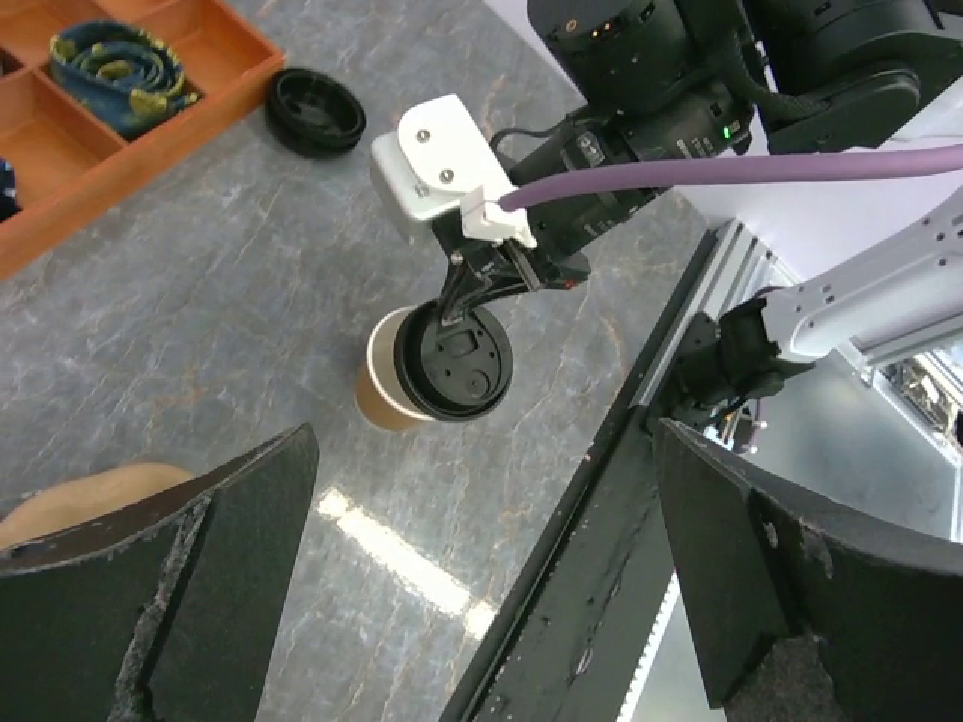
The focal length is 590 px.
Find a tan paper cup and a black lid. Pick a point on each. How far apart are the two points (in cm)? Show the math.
Tan paper cup: pixel (382, 402), depth: about 44.0 cm
Black lid: pixel (456, 367), depth: about 39.7 cm
Offset across the image: about 6.3 cm
Depth offset = 44.0 - 39.7 = 4.3 cm
Distance = sqrt(offset across the image^2 + depth offset^2) = sqrt(6.3^2 + 4.3^2) = 7.6 cm
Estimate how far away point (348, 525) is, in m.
0.46
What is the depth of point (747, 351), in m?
0.57
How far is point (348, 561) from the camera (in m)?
0.45
